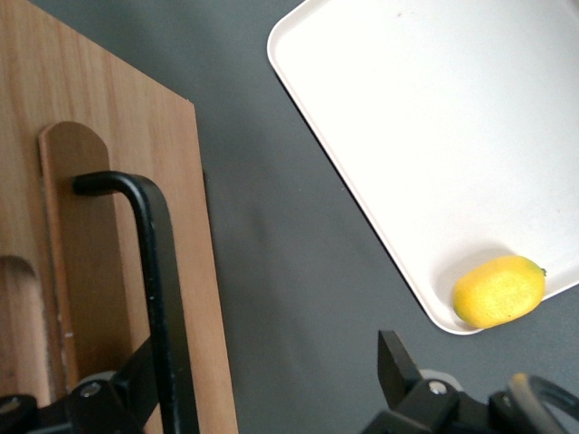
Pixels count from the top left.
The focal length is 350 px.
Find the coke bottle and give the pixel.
I don't see any coke bottle in this image.
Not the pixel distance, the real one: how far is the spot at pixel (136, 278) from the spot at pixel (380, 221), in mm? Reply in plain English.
The real-world distance between the spot at pixel (136, 278) and the spot at pixel (380, 221) is approximately 257 millimetres.
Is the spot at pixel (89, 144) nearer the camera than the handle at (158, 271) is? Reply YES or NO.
NO
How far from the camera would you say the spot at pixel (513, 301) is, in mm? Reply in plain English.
The spot at pixel (513, 301) has a depth from the camera of 297 millimetres.
